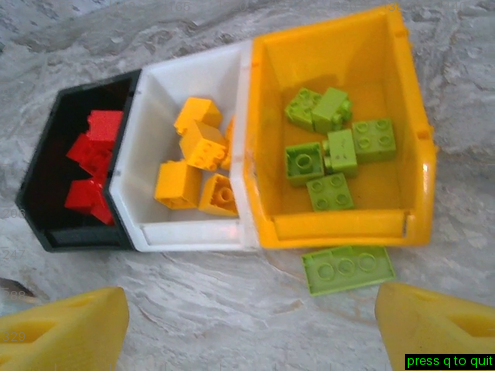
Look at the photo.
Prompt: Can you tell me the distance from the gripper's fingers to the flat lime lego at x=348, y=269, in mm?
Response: 160 mm

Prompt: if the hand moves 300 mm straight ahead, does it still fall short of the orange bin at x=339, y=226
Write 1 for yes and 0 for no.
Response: 0

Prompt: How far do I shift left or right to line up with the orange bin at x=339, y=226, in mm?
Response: right: 65 mm

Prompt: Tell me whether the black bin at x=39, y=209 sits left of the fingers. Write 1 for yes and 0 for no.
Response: 1

